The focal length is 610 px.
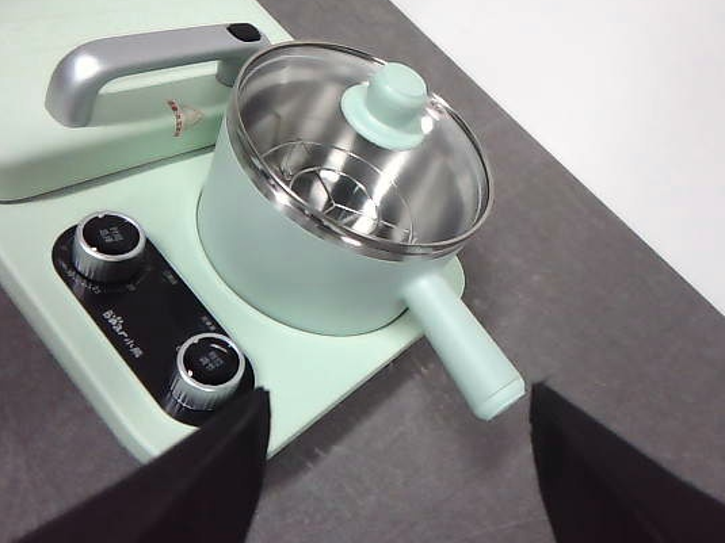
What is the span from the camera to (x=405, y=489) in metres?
0.390

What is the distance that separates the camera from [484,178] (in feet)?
1.194

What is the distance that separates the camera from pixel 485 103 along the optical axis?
28.53 inches

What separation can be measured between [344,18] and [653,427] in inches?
21.26

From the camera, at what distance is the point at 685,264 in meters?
0.674

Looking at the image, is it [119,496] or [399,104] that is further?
[399,104]

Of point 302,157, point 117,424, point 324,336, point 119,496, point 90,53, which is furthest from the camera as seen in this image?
point 302,157

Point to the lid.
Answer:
(362, 146)

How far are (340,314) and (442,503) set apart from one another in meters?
0.148

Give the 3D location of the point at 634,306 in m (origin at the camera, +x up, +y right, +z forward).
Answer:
(-0.036, 0.276, 0.607)

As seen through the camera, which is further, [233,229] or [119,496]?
[233,229]

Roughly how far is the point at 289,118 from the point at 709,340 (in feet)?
1.653

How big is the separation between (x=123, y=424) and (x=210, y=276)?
96 millimetres

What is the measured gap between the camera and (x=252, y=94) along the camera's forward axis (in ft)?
1.134

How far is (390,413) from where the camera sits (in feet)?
1.375

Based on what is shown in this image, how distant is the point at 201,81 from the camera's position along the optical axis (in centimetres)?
38.8

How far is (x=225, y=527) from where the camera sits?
0.328 feet

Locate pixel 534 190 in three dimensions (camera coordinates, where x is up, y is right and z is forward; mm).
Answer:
(89, 188, 656)
